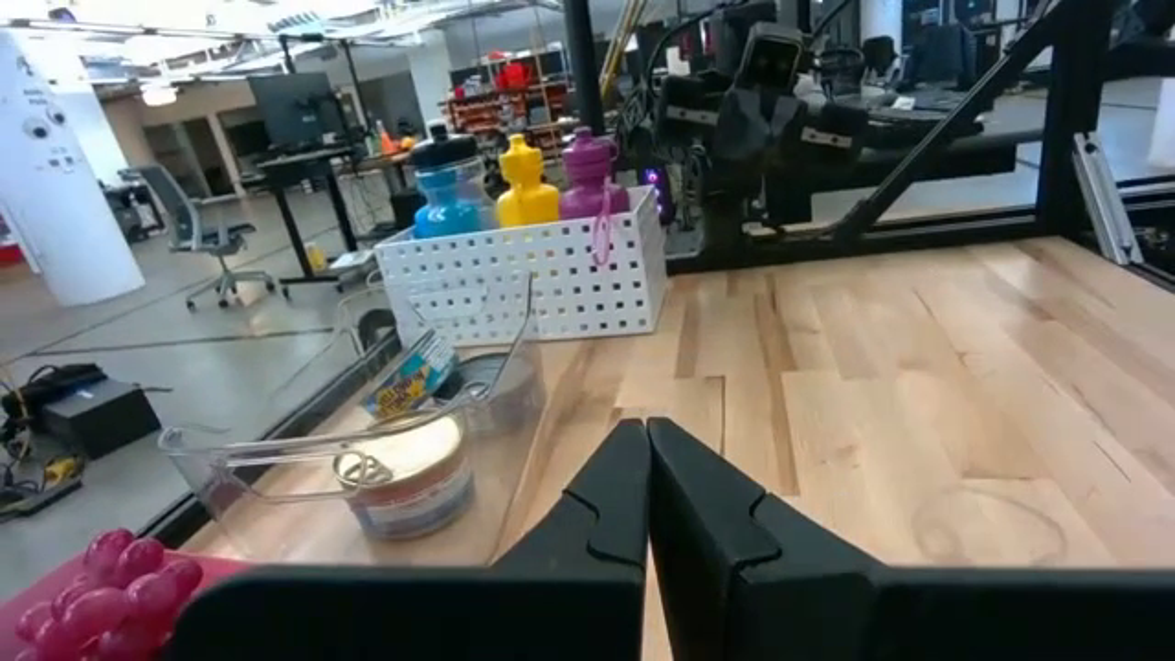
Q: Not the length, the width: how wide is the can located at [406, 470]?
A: 7 cm.
